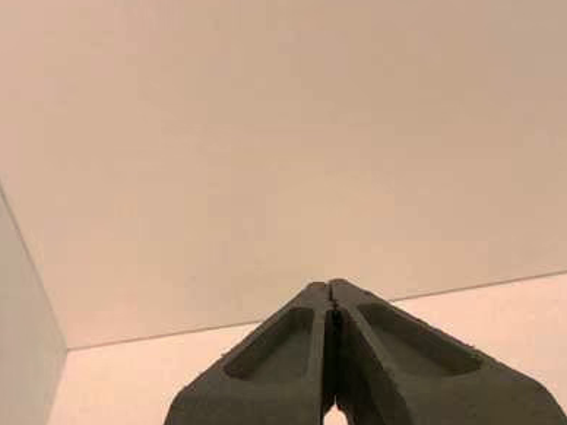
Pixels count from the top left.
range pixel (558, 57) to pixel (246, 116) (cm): 29
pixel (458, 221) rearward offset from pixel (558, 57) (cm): 9
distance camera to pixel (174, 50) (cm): 55
